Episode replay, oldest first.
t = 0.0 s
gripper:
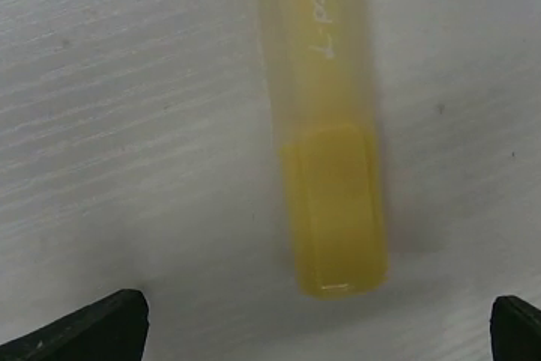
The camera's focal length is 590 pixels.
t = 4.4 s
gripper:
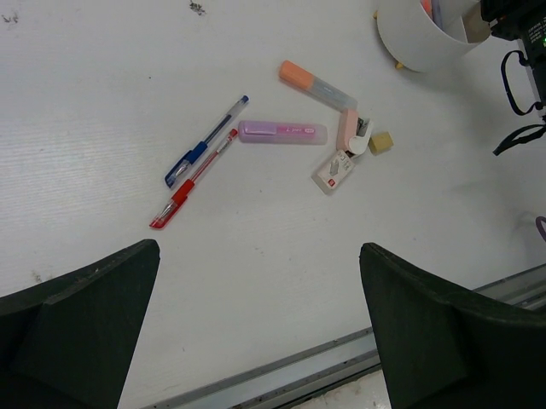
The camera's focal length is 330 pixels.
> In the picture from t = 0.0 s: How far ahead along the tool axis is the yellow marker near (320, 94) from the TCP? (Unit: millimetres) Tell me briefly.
Around 31 millimeters to go.
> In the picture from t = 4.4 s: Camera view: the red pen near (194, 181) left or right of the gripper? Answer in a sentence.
For the red pen near (194, 181), it's left.
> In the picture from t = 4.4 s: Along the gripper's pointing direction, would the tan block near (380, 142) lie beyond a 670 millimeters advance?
no
